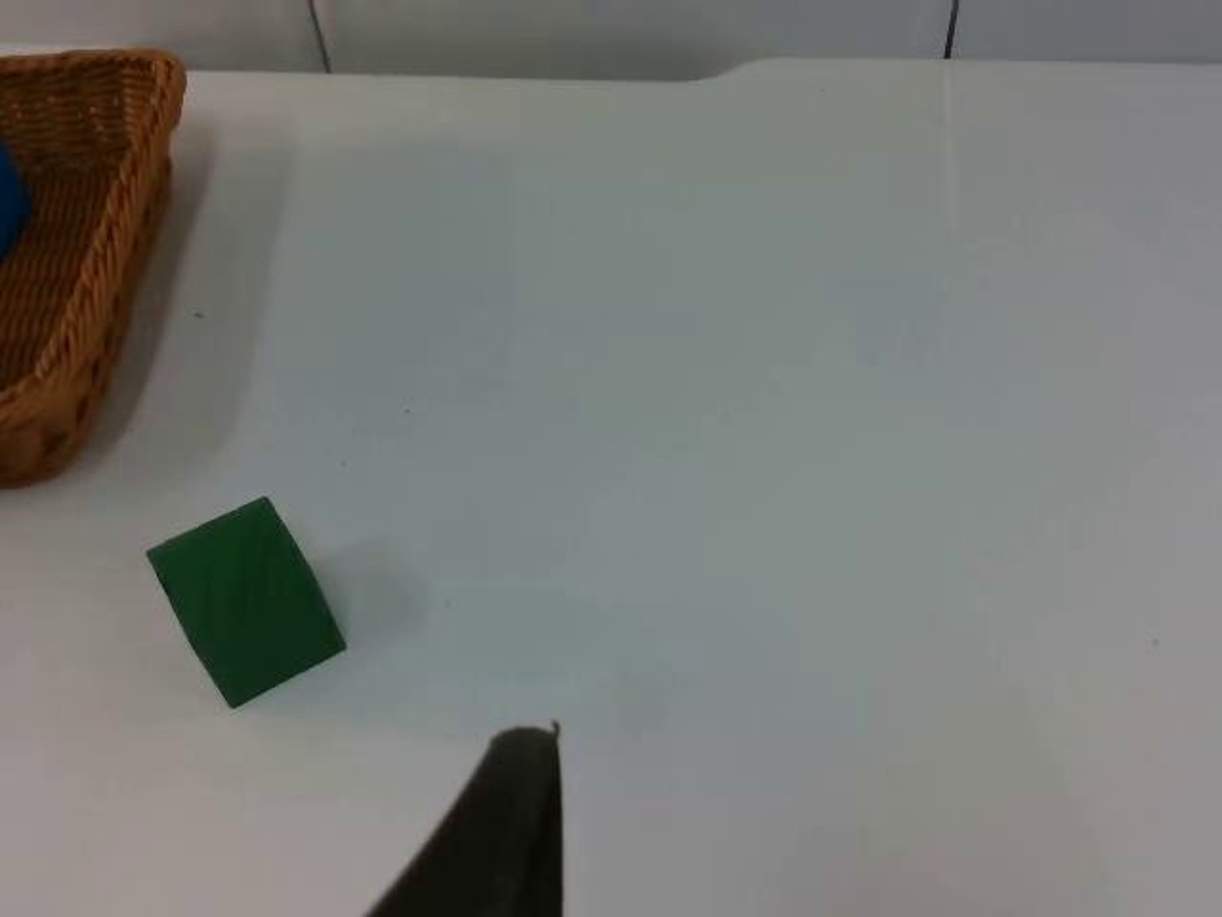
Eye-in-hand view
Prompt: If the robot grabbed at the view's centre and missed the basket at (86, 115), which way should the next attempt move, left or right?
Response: Left

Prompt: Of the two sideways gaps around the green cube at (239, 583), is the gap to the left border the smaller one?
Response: Yes

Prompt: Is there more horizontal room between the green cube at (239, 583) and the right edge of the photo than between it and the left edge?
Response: Yes

